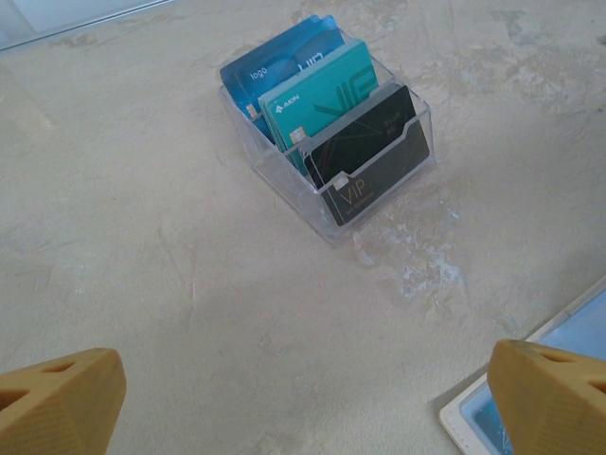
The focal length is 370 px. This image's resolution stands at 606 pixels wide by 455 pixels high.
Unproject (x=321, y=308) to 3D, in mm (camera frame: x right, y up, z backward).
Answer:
(14, -52, -233)

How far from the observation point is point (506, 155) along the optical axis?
0.28m

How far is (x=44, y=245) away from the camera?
27.3 cm

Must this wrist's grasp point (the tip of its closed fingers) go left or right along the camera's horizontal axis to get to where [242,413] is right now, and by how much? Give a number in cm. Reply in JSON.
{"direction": "left", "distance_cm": 3.3}

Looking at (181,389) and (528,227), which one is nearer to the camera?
(181,389)

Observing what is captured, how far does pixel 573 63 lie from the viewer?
0.32 meters

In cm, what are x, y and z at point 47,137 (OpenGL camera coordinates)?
(-22.7, 7.9, -32.9)

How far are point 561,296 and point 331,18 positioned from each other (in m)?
0.24

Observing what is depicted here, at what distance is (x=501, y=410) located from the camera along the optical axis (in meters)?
0.09

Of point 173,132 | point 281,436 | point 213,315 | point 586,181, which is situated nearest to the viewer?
point 281,436

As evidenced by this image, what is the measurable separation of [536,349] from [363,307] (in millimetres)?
150

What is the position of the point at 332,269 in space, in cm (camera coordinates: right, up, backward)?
(2.2, -2.9, -24.4)

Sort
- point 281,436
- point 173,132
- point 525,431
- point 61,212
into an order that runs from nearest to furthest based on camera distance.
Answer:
point 525,431, point 281,436, point 61,212, point 173,132

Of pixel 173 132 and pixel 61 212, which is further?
pixel 173 132

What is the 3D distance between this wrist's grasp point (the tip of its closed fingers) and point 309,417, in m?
0.13

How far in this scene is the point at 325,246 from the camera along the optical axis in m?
0.25

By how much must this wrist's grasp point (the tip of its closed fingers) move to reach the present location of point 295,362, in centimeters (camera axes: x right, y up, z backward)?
(-0.3, -4.7, -12.4)

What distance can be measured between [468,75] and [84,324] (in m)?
0.36

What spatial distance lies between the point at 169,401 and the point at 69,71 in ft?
1.13

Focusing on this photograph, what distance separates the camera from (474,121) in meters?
0.29

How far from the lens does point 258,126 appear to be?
245 millimetres

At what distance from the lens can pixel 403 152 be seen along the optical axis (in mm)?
248

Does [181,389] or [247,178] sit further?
[247,178]

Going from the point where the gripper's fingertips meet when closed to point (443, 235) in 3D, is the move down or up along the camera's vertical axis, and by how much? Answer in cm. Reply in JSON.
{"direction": "up", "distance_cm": 2.7}

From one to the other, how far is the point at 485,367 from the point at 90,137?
351 mm

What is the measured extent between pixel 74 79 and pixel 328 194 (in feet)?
1.01

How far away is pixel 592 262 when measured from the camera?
23.2 centimetres
